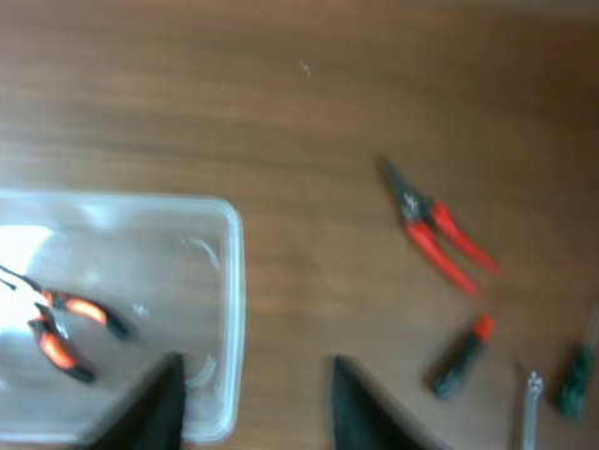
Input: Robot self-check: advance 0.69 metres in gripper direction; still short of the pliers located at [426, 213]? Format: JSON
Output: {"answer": false}
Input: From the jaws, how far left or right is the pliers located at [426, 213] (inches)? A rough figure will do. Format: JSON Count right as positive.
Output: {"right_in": 7}
